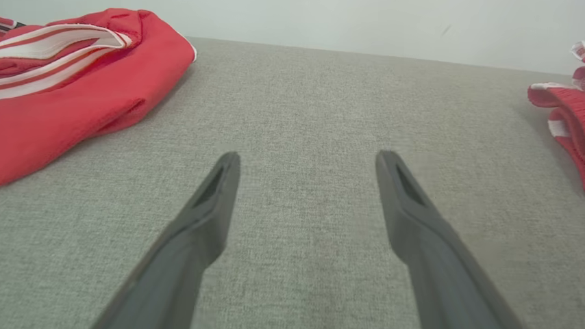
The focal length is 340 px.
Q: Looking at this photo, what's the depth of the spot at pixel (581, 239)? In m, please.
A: 0.200 m
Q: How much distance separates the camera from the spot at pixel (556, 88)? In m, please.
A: 0.273 m
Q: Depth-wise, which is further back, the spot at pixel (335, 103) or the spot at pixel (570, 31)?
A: the spot at pixel (570, 31)
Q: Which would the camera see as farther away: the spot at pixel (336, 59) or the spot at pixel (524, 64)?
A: the spot at pixel (524, 64)
